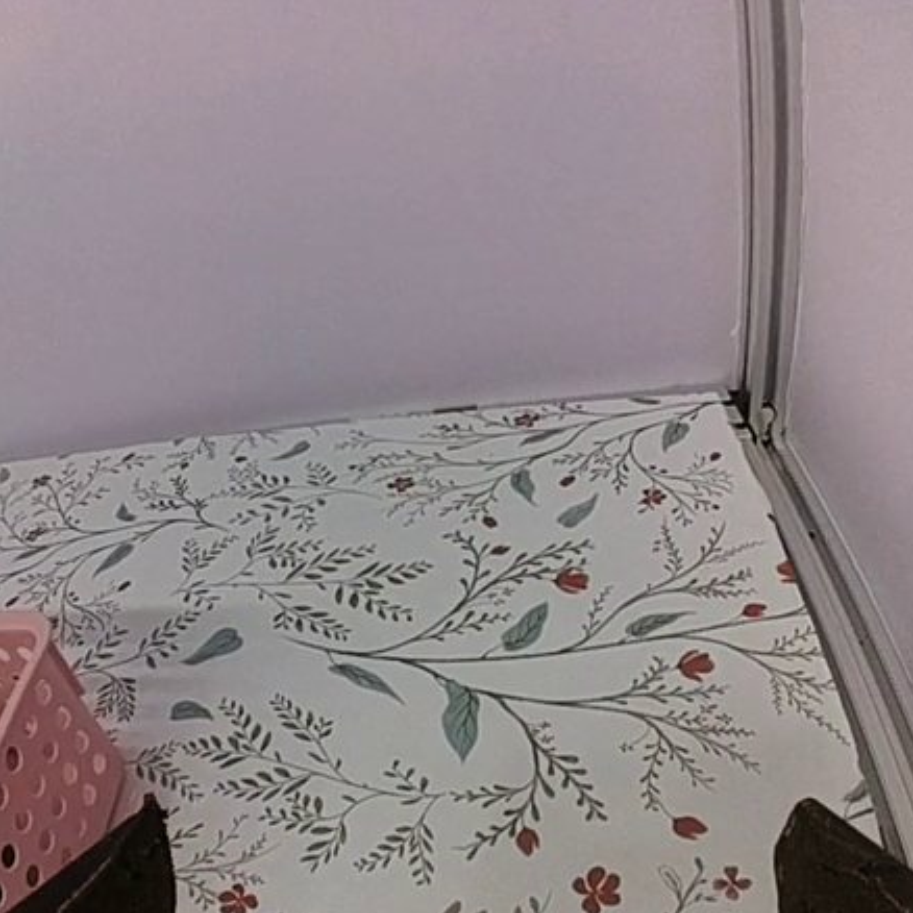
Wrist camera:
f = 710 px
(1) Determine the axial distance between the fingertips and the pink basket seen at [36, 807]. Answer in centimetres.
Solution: 7.1 centimetres
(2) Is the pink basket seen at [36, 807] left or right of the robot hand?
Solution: left
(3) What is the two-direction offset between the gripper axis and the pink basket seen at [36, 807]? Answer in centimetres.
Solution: left by 14.8 centimetres / down by 9.5 centimetres
